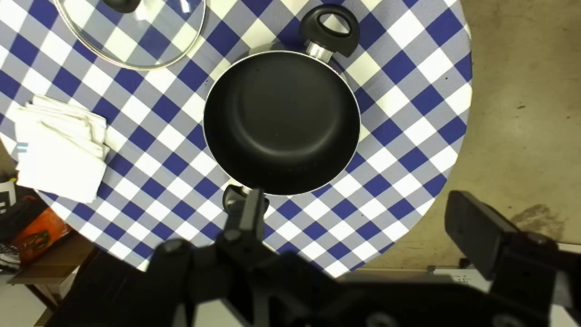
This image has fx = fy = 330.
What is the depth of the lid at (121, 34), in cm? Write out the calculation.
True size ≈ 20.7 cm
Endpoints: (75, 34), (198, 34)
Size in the image = 198 - 75 = 123 px
Distance = focal length × true size / size in the image = 330 × 20.7 / 123 = 55.5 cm
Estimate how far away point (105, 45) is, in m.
0.566
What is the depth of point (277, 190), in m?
0.590
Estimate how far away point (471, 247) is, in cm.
13.9
